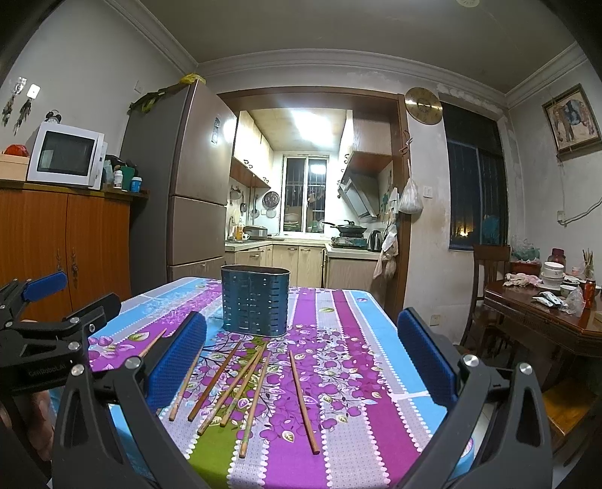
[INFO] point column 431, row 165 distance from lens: 148.7 cm
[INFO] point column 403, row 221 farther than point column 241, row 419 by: 133.8 cm
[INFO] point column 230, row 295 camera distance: 46.3 cm
